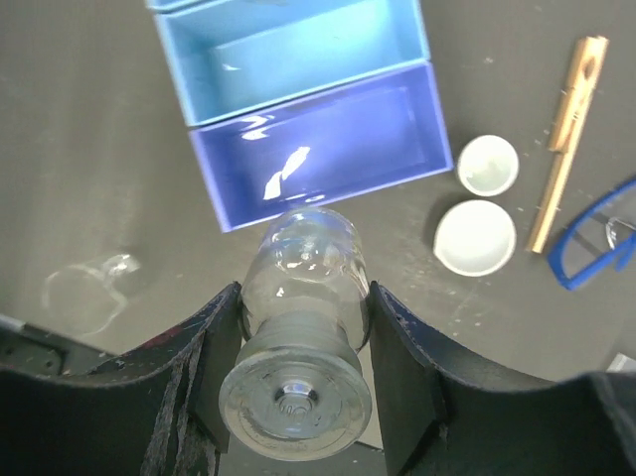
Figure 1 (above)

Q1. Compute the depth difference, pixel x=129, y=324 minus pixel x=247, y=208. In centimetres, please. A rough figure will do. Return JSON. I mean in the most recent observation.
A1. {"answer_cm": 5}

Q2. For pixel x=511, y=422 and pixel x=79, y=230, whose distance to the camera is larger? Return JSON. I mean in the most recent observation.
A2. {"answer": "pixel x=79, y=230"}

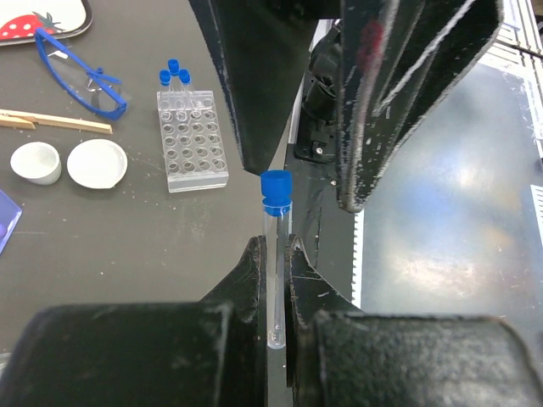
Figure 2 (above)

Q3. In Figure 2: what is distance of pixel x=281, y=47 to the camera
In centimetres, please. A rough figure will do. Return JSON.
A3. {"answer_cm": 14}

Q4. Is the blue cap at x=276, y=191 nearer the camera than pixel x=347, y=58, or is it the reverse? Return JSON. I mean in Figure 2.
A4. {"answer": "pixel x=347, y=58"}

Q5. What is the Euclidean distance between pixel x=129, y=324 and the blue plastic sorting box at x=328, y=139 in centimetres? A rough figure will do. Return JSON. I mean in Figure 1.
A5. {"answer_cm": 26}

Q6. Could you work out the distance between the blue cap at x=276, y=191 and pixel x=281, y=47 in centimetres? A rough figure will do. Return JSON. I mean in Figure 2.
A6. {"answer_cm": 6}

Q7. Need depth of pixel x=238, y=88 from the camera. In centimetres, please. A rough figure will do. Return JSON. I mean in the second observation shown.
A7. {"answer_cm": 13}

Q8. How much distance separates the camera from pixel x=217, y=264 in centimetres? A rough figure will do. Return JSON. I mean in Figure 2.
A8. {"answer_cm": 41}

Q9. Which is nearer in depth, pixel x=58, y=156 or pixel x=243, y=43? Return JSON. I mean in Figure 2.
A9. {"answer": "pixel x=243, y=43"}

